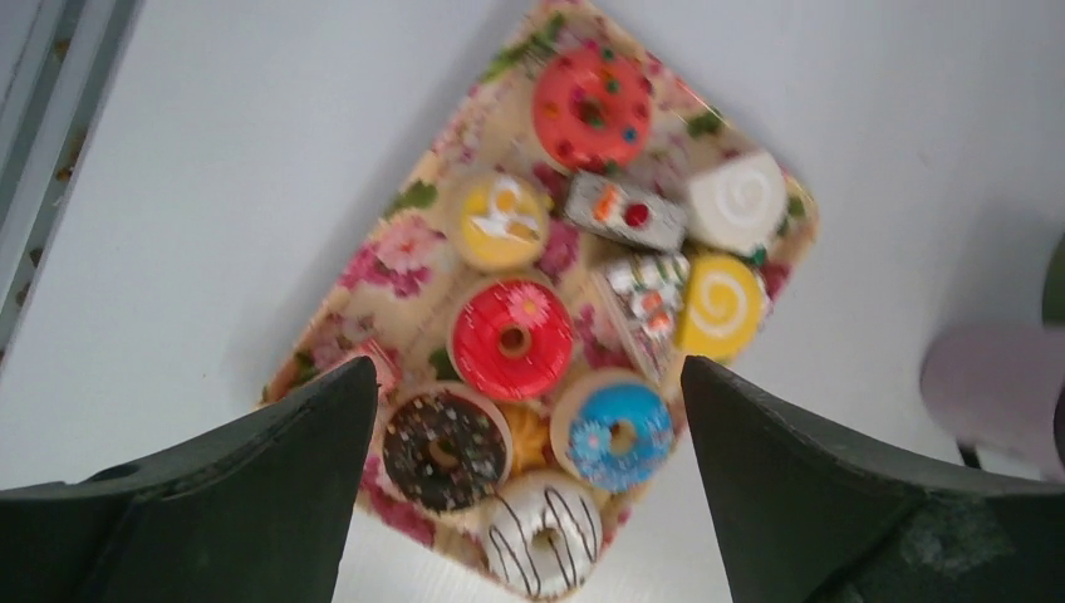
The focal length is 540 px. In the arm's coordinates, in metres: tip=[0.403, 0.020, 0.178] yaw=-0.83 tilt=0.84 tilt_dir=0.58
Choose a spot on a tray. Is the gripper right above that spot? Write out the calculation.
Tray: pixel (405, 282)
Where the gripper would land: (487, 325)
Offset right in the picture ~ -0.042 m
Offset up in the picture ~ 0.022 m
Picture right, in the arm's axes = (cos(yaw), sin(yaw)) = (cos(-0.83), sin(-0.83)) = (0.675, -0.738)
Picture up, in the arm's axes = (-sin(yaw), cos(yaw)) = (0.738, 0.675)
Move = offset right * picture right + offset up * picture up = -0.042 * (0.675, -0.738) + 0.022 * (0.738, 0.675) = (-0.012, 0.046) m
Target = tip + move = (0.403, 0.020) + (-0.012, 0.046) = (0.391, 0.066) m
Distance to move = sqrt((-0.012)**2 + 0.046**2) = 0.048 m
Lined up (within 0.02 m)? 0.048 >= 0.02, so no
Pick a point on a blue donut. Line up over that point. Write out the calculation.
Blue donut: pixel (627, 402)
Where the gripper would land: (487, 325)
Offset right in the picture ~ 0.076 m
Offset up in the picture ~ -0.043 m
Picture right, in the arm's axes = (cos(yaw), sin(yaw)) = (cos(-0.83), sin(-0.83)) = (0.675, -0.738)
Picture up, in the arm's axes = (-sin(yaw), cos(yaw)) = (0.738, 0.675)
Move = offset right * picture right + offset up * picture up = 0.076 * (0.675, -0.738) + (-0.043) * (0.738, 0.675) = (0.020, -0.085) m
Target = tip + move = (0.403, 0.020) + (0.020, -0.085) = (0.423, -0.065) m
Distance to move = sqrt(0.020**2 + (-0.085)**2) = 0.087 m
Already lined up (within 0.02 m)? 0.087 >= 0.02, so no
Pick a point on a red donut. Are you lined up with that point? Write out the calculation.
Red donut: pixel (593, 87)
Where the gripper would land: (487, 325)
Offset right in the picture ~ 0.054 m
Offset up in the picture ~ 0.121 m
Picture right, in the arm's axes = (cos(yaw), sin(yaw)) = (cos(-0.83), sin(-0.83)) = (0.675, -0.738)
Picture up, in the arm's axes = (-sin(yaw), cos(yaw)) = (0.738, 0.675)
Move = offset right * picture right + offset up * picture up = 0.054 * (0.675, -0.738) + 0.121 * (0.738, 0.675) = (0.126, 0.042) m
Target = tip + move = (0.403, 0.020) + (0.126, 0.042) = (0.529, 0.062) m
Distance to move = sqrt(0.126**2 + 0.042**2) = 0.133 m
Lined up (within 0.02 m)? 0.133 >= 0.02, so no
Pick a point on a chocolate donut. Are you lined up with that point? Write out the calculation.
Chocolate donut: pixel (445, 446)
Where the gripper would land: (487, 325)
Offset right in the picture ~ -0.022 m
Offset up in the picture ~ -0.060 m
Picture right, in the arm's axes = (cos(yaw), sin(yaw)) = (cos(-0.83), sin(-0.83)) = (0.675, -0.738)
Picture up, in the arm's axes = (-sin(yaw), cos(yaw)) = (0.738, 0.675)
Move = offset right * picture right + offset up * picture up = -0.022 * (0.675, -0.738) + (-0.060) * (0.738, 0.675) = (-0.059, -0.024) m
Target = tip + move = (0.403, 0.020) + (-0.059, -0.024) = (0.344, -0.004) m
Distance to move = sqrt((-0.059)**2 + (-0.024)**2) = 0.064 m
Lined up (within 0.02 m)? 0.064 >= 0.02, so no
